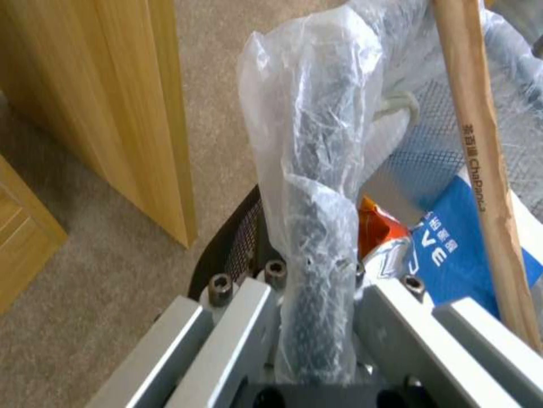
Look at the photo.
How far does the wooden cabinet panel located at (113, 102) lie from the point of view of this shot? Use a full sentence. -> In camera coordinates, the wooden cabinet panel located at (113, 102) has a depth of 28.6 centimetres.
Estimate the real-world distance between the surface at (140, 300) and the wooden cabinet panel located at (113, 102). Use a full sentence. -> Going straight from the surface at (140, 300) to the wooden cabinet panel located at (113, 102) covers 22.7 centimetres.
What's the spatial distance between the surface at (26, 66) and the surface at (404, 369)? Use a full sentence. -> A straight line from the surface at (26, 66) to the surface at (404, 369) would be 47.8 centimetres long.
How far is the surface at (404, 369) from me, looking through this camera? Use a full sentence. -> In camera coordinates, the surface at (404, 369) has a depth of 7.6 centimetres.
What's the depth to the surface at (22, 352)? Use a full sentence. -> In this image, the depth of the surface at (22, 352) is roughly 36.0 centimetres.
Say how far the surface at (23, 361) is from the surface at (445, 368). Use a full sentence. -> The distance from the surface at (23, 361) to the surface at (445, 368) is 48.4 centimetres.
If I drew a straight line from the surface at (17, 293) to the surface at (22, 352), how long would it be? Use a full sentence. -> The Euclidean distance from the surface at (17, 293) to the surface at (22, 352) measures 6.2 centimetres.
